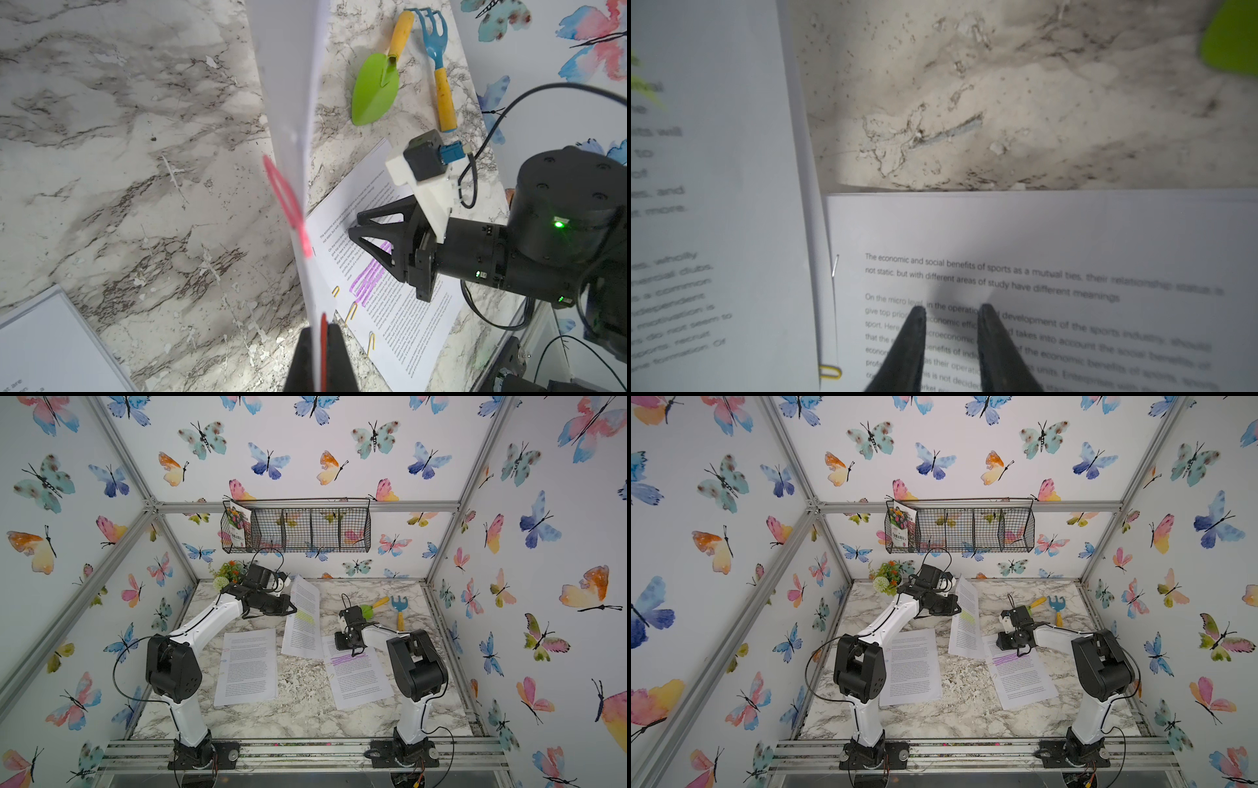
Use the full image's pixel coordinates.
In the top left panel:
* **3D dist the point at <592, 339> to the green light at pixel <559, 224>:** 3.5 inches
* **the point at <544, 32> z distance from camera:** 19.3 inches
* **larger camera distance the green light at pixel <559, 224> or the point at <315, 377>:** the green light at pixel <559, 224>
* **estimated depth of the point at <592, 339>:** 7.3 inches
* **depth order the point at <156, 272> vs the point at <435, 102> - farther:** the point at <435, 102>
